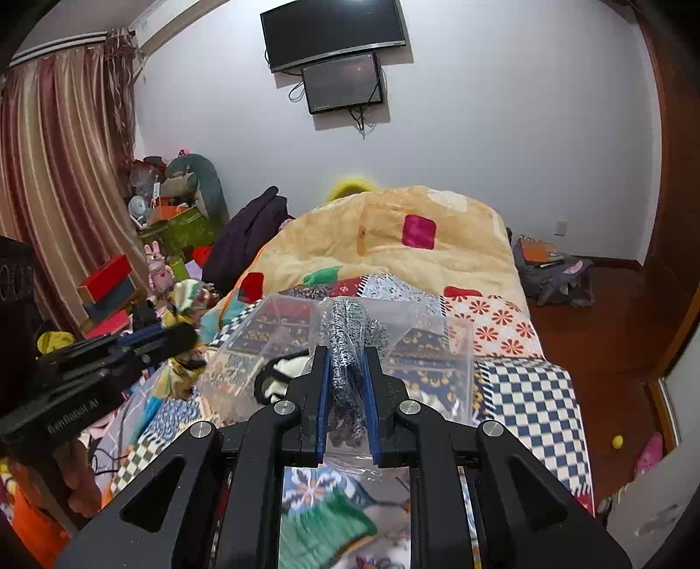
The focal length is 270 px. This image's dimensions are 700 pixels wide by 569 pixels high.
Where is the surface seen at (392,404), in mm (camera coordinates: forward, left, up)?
(85, -17, -38)

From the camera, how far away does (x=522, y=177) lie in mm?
1152

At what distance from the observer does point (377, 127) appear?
123.4 centimetres

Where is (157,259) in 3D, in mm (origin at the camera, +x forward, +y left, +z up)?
(976, 806, 134)

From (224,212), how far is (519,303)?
1.832m

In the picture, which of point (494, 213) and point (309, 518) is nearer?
point (309, 518)

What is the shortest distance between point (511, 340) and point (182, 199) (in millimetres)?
1949

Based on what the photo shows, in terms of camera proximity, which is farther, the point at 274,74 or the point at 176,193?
the point at 176,193

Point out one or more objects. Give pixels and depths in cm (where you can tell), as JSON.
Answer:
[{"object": "clear plastic bag", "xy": [350, 333]}, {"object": "yellow quilt", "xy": [394, 245], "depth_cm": 66.0}]

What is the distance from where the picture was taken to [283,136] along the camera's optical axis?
1.374 metres

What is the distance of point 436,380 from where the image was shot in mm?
296

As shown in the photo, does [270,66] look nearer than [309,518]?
No

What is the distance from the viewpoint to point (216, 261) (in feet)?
2.805

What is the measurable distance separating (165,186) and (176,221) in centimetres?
40.6

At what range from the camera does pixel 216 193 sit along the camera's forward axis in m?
1.592

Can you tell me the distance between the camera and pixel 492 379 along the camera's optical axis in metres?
0.281

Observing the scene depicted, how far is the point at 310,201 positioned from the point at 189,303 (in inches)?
60.67

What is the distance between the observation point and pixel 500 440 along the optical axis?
0.197 feet
